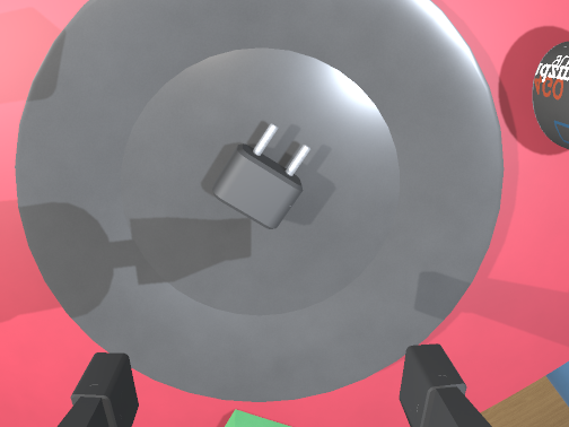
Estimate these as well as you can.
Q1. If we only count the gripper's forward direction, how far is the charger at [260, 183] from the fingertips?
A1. About 11.2 cm

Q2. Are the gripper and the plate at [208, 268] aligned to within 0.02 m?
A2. No

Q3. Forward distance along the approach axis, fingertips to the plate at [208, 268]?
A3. About 14.1 cm

